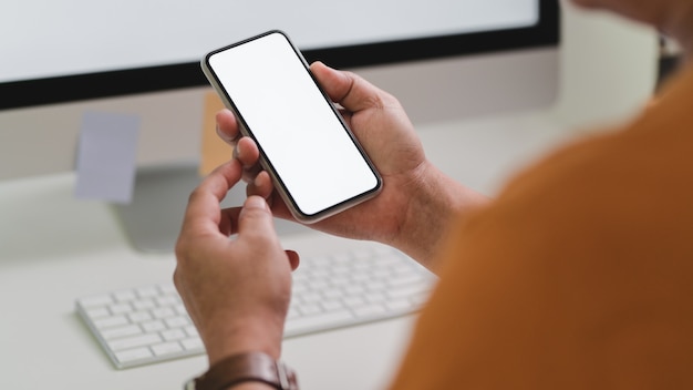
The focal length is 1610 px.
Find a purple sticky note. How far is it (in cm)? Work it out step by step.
Pixel: (107, 156)
Edges: (103, 199), (112, 113)
Apparent size = √((112 - 103)² + (199 - 113)²) = 86 px
True size ≈ 7.0 cm
Distance = focal length × true size / apparent size = 1610 × 7.0 / 86 = 131.0 cm
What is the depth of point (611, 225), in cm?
77.0
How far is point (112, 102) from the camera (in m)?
1.270
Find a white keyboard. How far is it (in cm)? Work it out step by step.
Pixel: (309, 306)
Edges: (93, 332), (432, 276)
Apparent size = √((432 - 93)² + (332 - 276)²) = 344 px
True size ≈ 25.5 cm
Distance = focal length × true size / apparent size = 1610 × 25.5 / 344 = 119.3 cm
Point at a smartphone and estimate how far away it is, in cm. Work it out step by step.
Pixel: (292, 125)
Edges: (235, 43), (350, 205)
Apparent size = √((350 - 235)² + (205 - 43)²) = 199 px
True size ≈ 13.9 cm
Distance = focal length × true size / apparent size = 1610 × 13.9 / 199 = 112.5 cm
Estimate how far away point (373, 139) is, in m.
1.164
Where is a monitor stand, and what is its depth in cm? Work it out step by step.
Pixel: (171, 205)
Edges: (113, 207), (306, 227)
Apparent size = √((306 - 113)² + (227 - 207)²) = 194 px
True size ≈ 16.3 cm
Distance = focal length × true size / apparent size = 1610 × 16.3 / 194 = 135.3 cm
